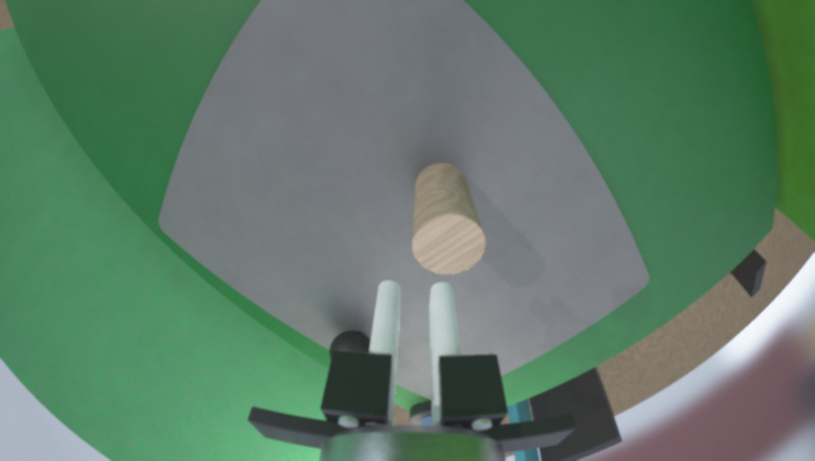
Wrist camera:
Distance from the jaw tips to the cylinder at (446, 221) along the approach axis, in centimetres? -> 4.8 cm
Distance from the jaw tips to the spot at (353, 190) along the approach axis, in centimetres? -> 13.6 cm
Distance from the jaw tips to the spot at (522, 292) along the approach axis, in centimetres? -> 13.4 cm
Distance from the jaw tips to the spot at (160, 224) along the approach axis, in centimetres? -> 14.0 cm
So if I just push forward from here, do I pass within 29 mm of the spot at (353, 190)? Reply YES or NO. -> NO
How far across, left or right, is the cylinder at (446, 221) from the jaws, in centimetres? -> 1.7 cm to the right
